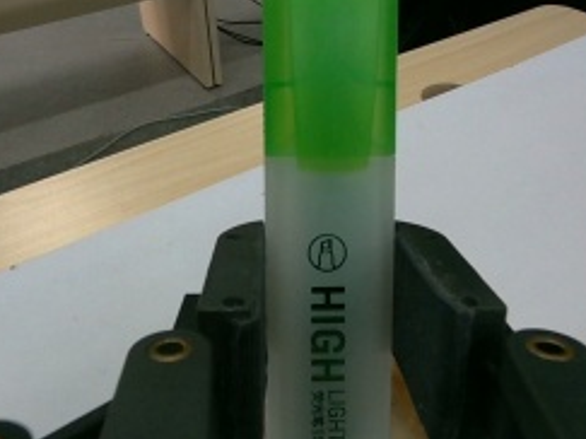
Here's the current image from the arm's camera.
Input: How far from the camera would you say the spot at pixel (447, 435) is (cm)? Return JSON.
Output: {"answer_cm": 7.7}
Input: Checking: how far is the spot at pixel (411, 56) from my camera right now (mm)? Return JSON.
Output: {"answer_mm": 512}
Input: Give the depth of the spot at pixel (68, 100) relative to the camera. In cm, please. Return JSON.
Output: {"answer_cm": 166.4}
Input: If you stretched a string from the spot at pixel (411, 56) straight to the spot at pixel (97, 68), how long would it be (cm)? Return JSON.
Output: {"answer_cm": 157.8}
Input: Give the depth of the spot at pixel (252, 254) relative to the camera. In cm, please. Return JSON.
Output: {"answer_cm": 9.1}
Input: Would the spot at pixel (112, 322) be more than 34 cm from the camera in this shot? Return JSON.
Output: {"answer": false}
